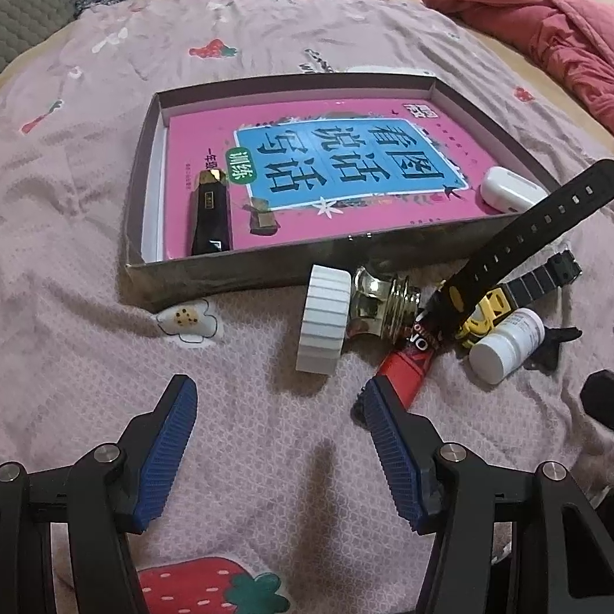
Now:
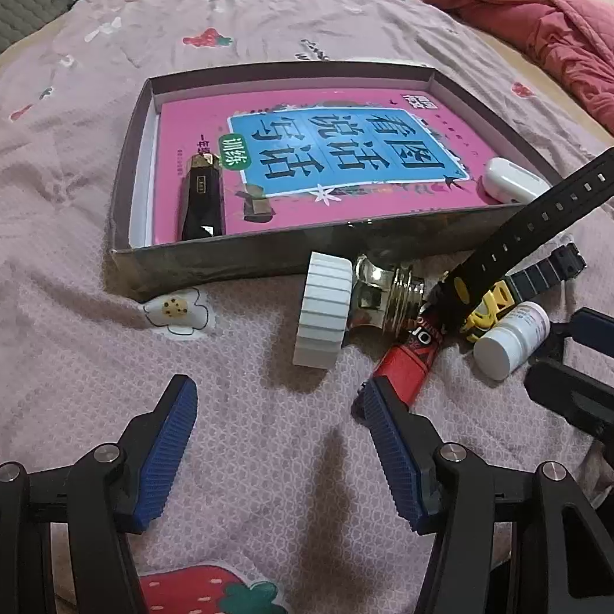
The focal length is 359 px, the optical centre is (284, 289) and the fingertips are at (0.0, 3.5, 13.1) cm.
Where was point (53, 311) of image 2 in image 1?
[70, 321]
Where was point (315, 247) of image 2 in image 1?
[317, 259]
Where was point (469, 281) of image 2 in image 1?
[463, 290]
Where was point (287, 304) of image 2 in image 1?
[291, 313]
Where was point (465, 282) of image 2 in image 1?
[459, 291]
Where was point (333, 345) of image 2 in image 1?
[332, 352]
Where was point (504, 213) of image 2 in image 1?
[500, 223]
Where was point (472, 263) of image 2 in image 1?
[467, 273]
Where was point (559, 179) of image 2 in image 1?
[556, 186]
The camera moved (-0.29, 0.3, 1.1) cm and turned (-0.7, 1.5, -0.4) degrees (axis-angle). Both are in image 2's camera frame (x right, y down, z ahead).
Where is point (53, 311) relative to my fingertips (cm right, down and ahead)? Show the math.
In image 1: (70, 321)
Lens distortion: too large to triangulate
Depth by eye ≈ 15.4 cm
Right of the camera ≈ -11.7 cm
Down from the camera ≈ 1.1 cm
From the fingertips = (right, down, depth) - fingertips = (-11.7, 1.1, 15.4) - (0.0, 3.5, 13.1) = (-11.7, -2.4, 2.3) cm
Would closing now pinch that exact spot? no
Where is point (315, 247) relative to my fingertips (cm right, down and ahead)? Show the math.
In image 1: (317, 259)
Lens distortion: small
With the camera's turn undone = (317, 259) rotated by (0.7, -1.5, 0.4) degrees = (308, 255)
Shift in y = 255 - 247 = 8 px, too small to triangulate
Depth by eye ≈ 16.9 cm
Right of the camera = (x - centre x) * depth / focal length = (315 - 284) * 16.9 / 359 = 1.5 cm
Down from the camera = (y - centre y) * depth / focal length = (247 - 289) * 16.9 / 359 = -2.0 cm
From the fingertips = (right, down, depth) - fingertips = (1.5, -2.0, 16.9) - (0.0, 3.5, 13.1) = (1.5, -5.5, 3.8) cm
Would closing now pinch that exact spot? no
